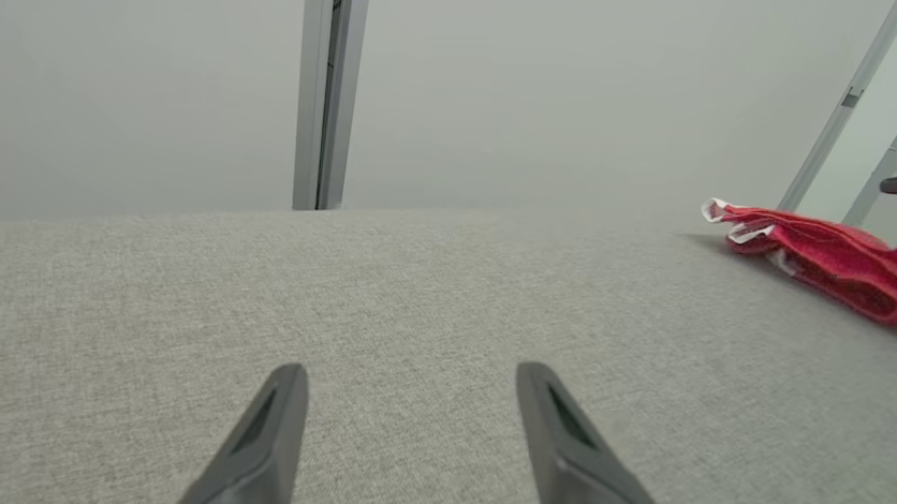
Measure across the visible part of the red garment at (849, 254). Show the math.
True size ~ 4.7 cm
Edge pixels: (835, 298), (858, 229)
Size in the image = sqrt((858 - 835)**2 + (298 - 229)**2) = 73 px
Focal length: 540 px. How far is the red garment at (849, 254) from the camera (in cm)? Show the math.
Distance = focal length * true size / size in the image = 540 * 4.7 / 73 = 34.8 cm
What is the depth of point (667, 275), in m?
0.332
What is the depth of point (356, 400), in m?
0.178
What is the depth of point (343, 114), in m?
0.603
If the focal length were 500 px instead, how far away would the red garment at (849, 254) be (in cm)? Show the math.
Distance = focal length * true size / size in the image = 500 * 4.7 / 73 = 32.2 cm
